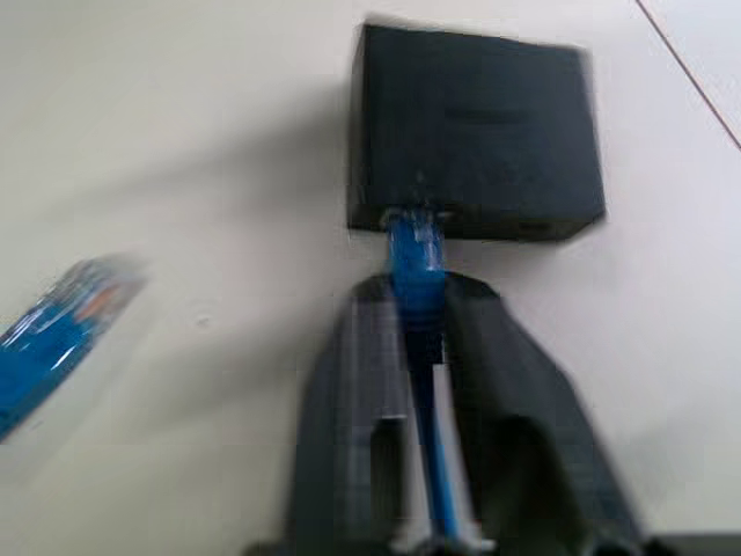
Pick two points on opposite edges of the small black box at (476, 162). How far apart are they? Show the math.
Actual size ~ 4.5 cm
Opposite edges: (469, 239), (489, 36)
Size in pixels = sqrt((489 - 469)**2 + (239 - 36)**2) = 204 px
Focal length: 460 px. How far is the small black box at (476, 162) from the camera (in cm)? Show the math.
Distance = focal length * actual size / size in pixels = 460 * 4.5 / 204 = 10.1 cm
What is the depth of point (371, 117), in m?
0.094
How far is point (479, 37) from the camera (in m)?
0.101
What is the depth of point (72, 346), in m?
0.098
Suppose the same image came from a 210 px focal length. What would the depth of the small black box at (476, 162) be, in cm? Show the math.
Distance = focal length * actual size / size in pixels = 210 * 4.5 / 204 = 4.6 cm
